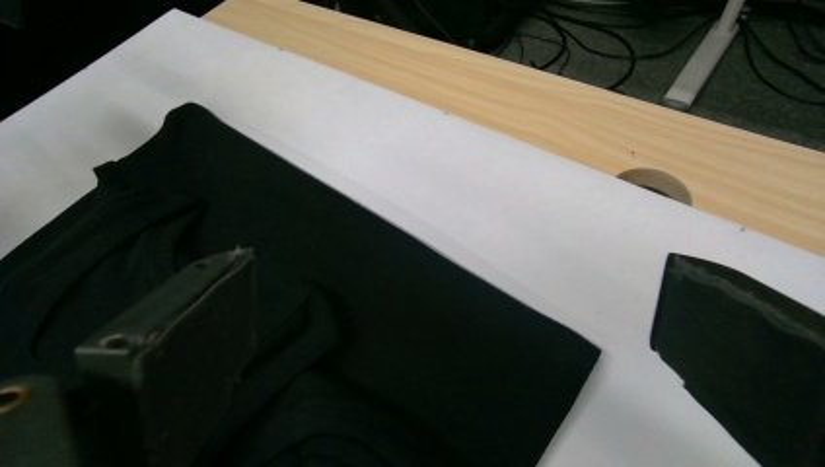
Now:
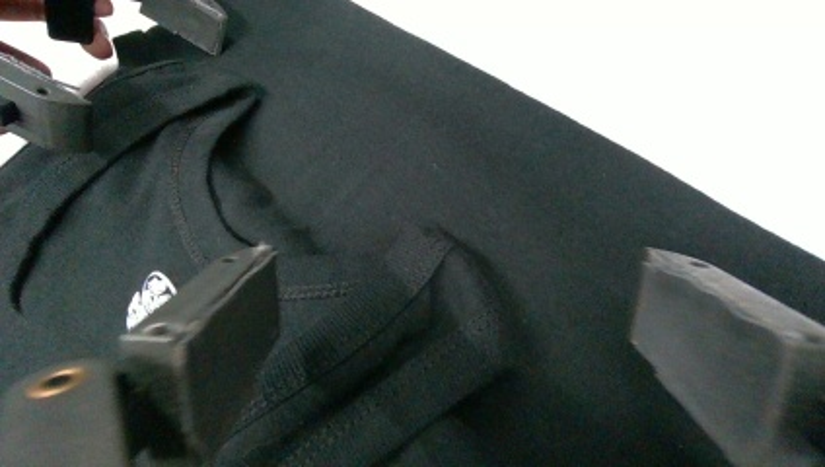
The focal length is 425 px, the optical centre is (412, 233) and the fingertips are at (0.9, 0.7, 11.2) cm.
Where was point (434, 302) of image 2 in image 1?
[305, 316]
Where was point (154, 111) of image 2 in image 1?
[138, 220]
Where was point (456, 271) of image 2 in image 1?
[317, 299]
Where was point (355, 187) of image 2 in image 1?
[266, 260]
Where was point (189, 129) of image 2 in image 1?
[160, 230]
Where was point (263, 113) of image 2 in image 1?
[207, 219]
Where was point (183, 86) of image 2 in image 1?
[155, 203]
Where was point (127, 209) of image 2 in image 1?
[120, 281]
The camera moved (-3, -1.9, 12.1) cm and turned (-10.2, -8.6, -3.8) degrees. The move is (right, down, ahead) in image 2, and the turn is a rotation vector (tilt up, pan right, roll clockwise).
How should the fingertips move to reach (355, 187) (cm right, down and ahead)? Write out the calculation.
Match in image 1: (266, 260)
Lens distortion: small, but the shift is too small to rely on once the turn is undone
Depth by eye ~ 15.8 cm
Right of the camera = (x - centre x) * depth / focal length = (355 - 412) * 15.8 / 425 = -2.1 cm
Down from the camera = (y - centre y) * depth / focal length = (187 - 233) * 15.8 / 425 = -1.7 cm
Offset = (right, down, depth) - fingertips = (-2.1, -1.7, 15.8) - (0.9, 0.7, 11.2) = (-3.0, -2.4, 4.6) cm
If I closed now, would that point be between the fingertips? no
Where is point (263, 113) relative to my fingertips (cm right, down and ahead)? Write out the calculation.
Match in image 1: (207, 219)
Lens distortion: small
With the camera's turn undone = (207, 219) rotated by (10.2, 8.6, 3.8) degrees = (281, 134)
Parallax in y = 134 - 113 = 21 px
Pixels from centre = 134 - 233 = -99 px
Depth = (focal length * move down - pixels from centre * move ahead) / parallax = (425 * (-1.9) - (-99) * 12.1) / 21 = (-807.5 - (-1197.9)) / 21 = 390.4 / 21 = 18.6 cm
Right of the camera = (x - centre x) * depth / focal length = (263 - 412) * 18.6 / 425 = -6.5 cm
Down from the camera = (y - centre y) * depth / focal length = (113 - 233) * 18.6 / 425 = -5.3 cm
Offset = (right, down, depth) - fingertips = (-6.5, -5.3, 18.6) - (0.9, 0.7, 11.2) = (-7.4, -6.0, 7.4) cm
If I closed now, would that point be between the fingertips? no
